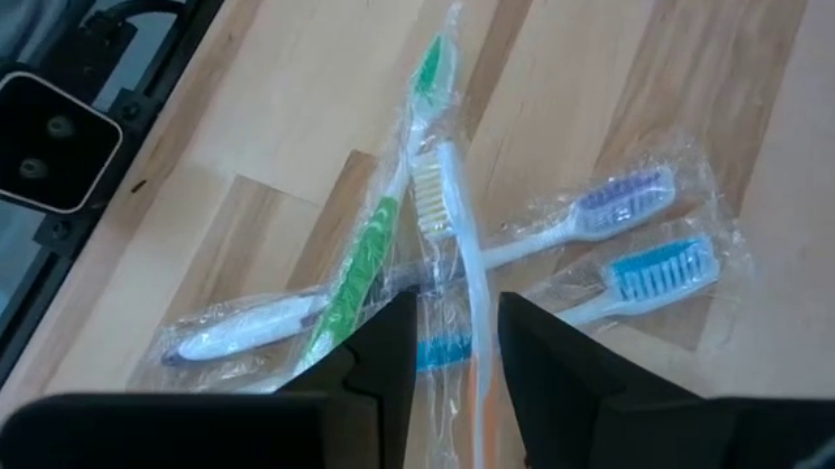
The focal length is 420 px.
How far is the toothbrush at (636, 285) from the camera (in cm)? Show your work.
Actual size ≈ 1.8 cm
Edge pixels: (627, 257), (646, 313)
Size in the image = √((646 − 627)² + (313 − 257)²) = 59 px
Distance from the camera = focal length × actual size / size in the image = 420 × 1.8 / 59 = 12.8 cm
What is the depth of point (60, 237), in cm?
18.1
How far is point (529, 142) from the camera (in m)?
0.153
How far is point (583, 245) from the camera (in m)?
0.139
